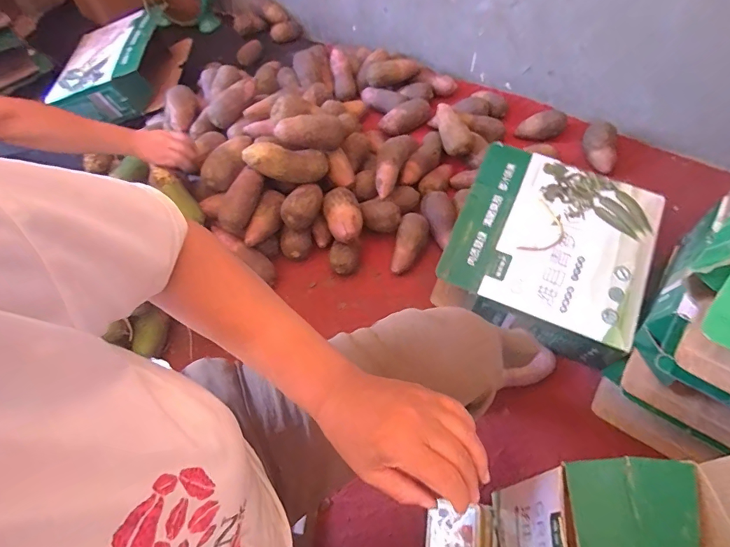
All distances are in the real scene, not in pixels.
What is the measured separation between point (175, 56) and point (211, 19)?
315 mm

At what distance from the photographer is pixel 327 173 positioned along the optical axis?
0.969 meters

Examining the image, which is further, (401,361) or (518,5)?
(518,5)

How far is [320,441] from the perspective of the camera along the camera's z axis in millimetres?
431

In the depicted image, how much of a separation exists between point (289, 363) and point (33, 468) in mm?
192

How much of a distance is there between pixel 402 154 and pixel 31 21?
154.6 centimetres

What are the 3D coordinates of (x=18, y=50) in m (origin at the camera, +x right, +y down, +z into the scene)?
(-0.980, -0.632, 1.095)

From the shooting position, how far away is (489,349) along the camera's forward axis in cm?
44.3

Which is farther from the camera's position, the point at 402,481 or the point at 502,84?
the point at 502,84

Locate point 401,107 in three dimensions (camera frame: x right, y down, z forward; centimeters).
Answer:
(9.9, -47.1, 116.7)

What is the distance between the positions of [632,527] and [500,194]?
0.590m

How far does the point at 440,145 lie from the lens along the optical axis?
3.658 ft

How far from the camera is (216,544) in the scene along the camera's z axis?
24.5cm

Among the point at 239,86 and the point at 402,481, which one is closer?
the point at 402,481

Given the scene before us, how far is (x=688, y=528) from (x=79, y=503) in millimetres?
522

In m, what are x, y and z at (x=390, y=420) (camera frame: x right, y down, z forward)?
(0.017, 0.106, 0.302)

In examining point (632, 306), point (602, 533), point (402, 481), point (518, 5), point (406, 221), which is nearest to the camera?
point (402, 481)

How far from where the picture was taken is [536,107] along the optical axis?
1202mm

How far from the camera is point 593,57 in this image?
1086 millimetres

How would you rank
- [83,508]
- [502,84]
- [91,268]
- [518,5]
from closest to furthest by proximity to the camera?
[83,508] → [91,268] → [518,5] → [502,84]

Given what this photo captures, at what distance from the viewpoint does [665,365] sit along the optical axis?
2.051 feet

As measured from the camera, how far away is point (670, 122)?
3.551 feet

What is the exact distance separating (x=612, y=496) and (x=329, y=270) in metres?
0.672
